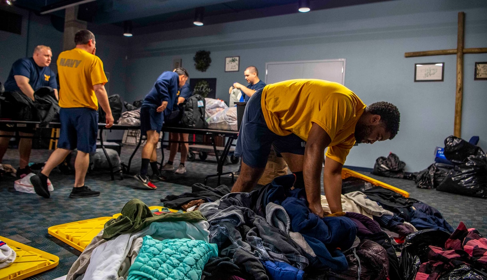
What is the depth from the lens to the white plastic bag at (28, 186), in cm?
326.2
